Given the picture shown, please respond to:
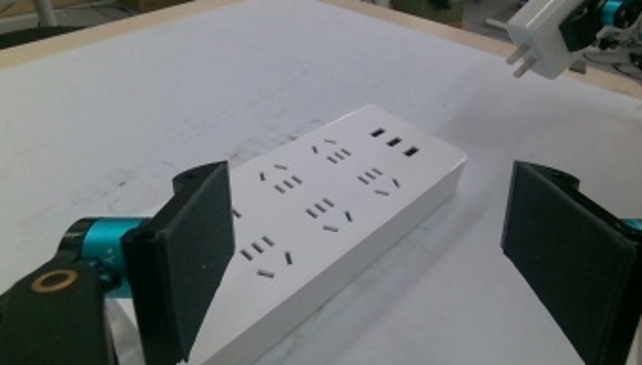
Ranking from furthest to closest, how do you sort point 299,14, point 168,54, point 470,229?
point 299,14 > point 168,54 > point 470,229

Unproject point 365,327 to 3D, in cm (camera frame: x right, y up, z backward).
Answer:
(2.2, -7.1, -20.0)

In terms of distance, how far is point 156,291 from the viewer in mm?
72

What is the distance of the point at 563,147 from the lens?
34.6 cm

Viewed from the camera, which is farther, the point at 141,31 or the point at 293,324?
the point at 141,31

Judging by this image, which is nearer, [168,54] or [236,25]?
[168,54]

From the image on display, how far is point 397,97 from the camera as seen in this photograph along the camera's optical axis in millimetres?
389

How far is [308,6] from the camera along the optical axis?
582 mm

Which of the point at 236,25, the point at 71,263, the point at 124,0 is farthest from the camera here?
the point at 124,0

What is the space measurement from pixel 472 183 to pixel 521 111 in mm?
143

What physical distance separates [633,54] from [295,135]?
293.9 cm

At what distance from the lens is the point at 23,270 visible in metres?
0.21

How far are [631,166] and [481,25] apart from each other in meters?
2.75

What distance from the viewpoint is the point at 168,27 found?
1.557ft

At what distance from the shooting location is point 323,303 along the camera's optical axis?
0.21 m

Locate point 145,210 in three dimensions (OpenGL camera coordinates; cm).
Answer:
(-10.6, -1.7, -25.1)

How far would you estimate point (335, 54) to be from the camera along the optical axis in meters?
0.46

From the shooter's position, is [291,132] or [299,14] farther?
[299,14]

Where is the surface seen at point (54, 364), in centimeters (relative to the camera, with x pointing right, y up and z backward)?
(-3.2, -2.2, -5.0)

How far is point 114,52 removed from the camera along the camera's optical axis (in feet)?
1.36

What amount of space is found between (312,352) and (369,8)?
545mm

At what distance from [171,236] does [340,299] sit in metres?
0.15

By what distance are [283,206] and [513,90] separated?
32.3cm
